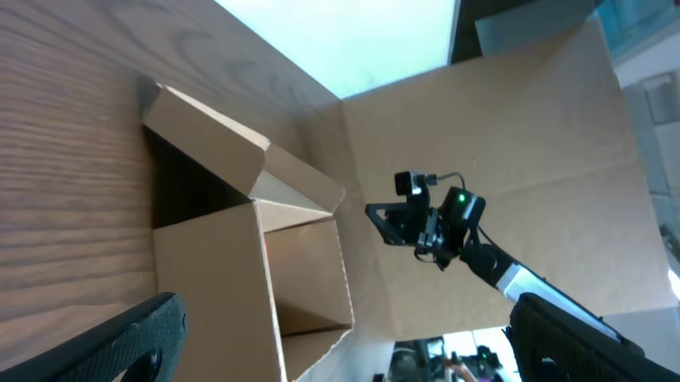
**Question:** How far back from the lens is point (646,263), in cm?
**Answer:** Approximately 93.1 cm.

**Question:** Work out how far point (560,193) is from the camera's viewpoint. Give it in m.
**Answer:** Roughly 0.982 m.

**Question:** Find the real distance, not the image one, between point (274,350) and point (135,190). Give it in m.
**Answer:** About 0.173 m, straight-line.

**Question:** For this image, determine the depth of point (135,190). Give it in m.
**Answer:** 0.285 m, roughly.

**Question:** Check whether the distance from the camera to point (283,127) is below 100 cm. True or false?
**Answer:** true

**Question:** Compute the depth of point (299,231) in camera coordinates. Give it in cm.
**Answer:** I'd estimate 45.2 cm.

